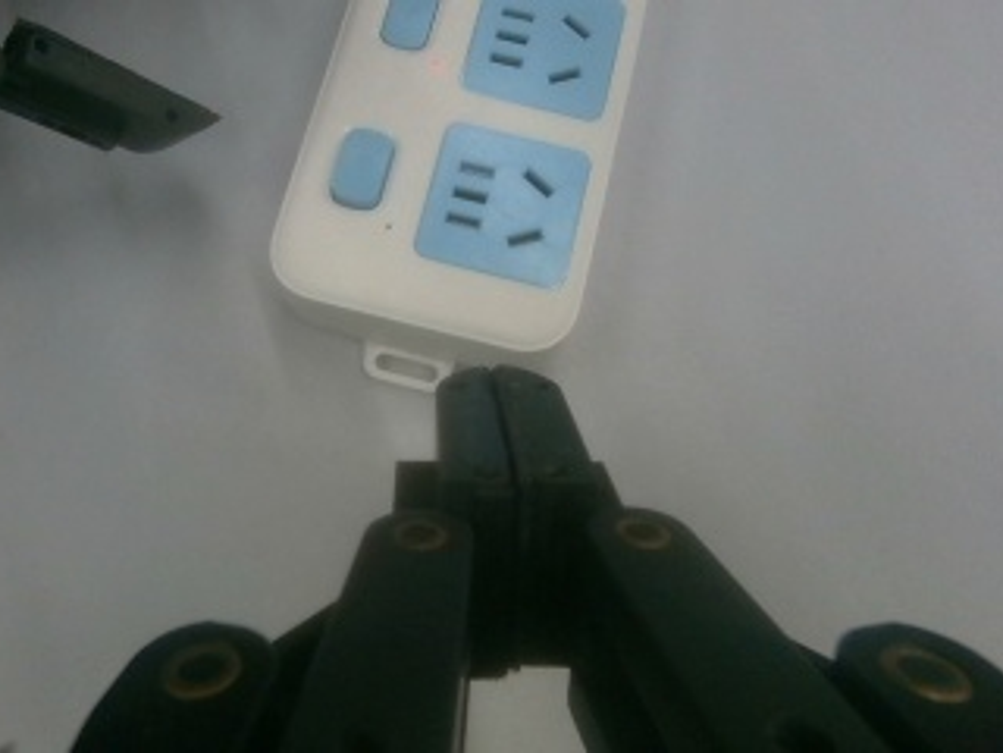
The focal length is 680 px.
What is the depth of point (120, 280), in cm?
18.1
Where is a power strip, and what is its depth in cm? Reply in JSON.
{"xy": [449, 183], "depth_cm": 15.5}
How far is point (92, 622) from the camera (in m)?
0.165
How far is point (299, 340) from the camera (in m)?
0.179
